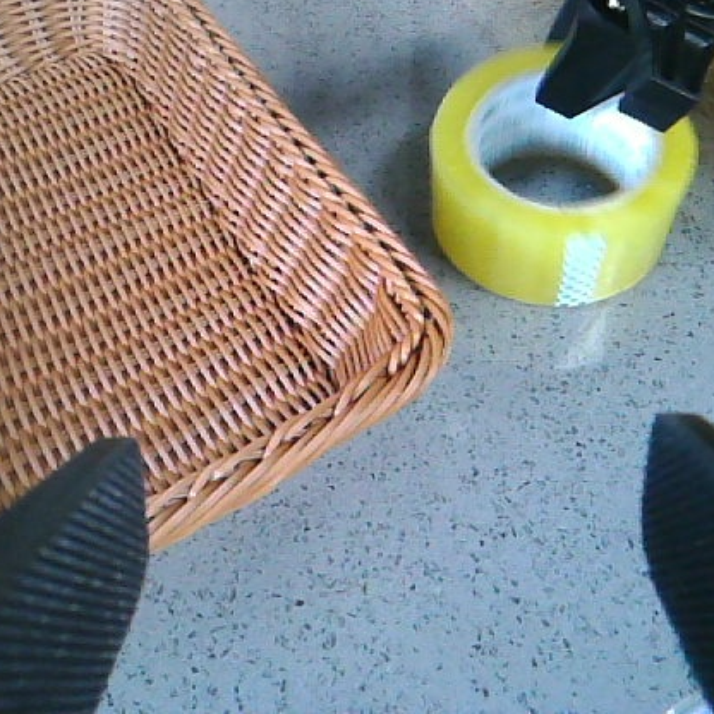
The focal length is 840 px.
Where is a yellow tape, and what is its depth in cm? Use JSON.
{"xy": [531, 251], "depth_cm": 32.8}
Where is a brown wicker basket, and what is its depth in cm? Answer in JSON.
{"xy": [119, 246], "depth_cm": 37.0}
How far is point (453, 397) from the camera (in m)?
0.334
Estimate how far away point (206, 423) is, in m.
0.315
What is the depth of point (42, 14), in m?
0.442
